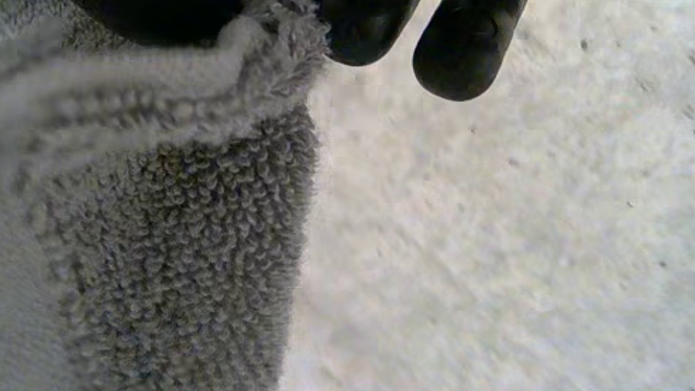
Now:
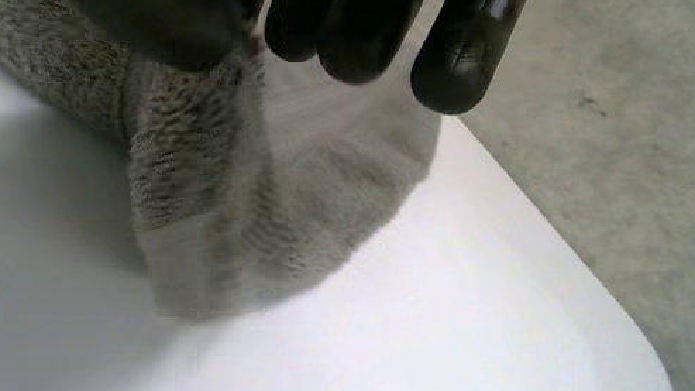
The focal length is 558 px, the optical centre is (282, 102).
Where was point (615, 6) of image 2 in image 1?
[332, 298]
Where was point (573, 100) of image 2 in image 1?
[316, 374]
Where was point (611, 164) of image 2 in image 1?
out of view
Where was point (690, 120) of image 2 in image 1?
[399, 386]
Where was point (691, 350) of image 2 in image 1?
out of view
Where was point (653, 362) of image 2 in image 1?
out of view
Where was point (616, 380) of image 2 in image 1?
out of view
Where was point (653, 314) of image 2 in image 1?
out of view
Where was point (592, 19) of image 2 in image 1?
[318, 308]
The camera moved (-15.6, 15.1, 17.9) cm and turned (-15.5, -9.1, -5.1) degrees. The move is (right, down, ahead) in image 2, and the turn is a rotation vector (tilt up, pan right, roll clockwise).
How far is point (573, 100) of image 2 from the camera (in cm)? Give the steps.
Same point in image 1: (316, 374)
Lens distortion: small
Without the rotation = (316, 374) rotated by (15.5, 9.1, 5.1) degrees = (384, 214)
Parallax in x = 384 - 573 = -189 px
Pixels from centre = 384 - 282 = 102 px
Depth = (focal length * move right - pixels from centre * move ahead) / parallax = (558 * (-15.6) - 102 * 17.9) / (-189) = (-8704.8 - 1825.8) / (-189) = -10530.6 / (-189) = 55.7 cm
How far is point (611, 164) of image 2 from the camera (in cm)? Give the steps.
Same point in image 1: out of view, so can't triangulate
Depth by eye ~ 54.5 cm
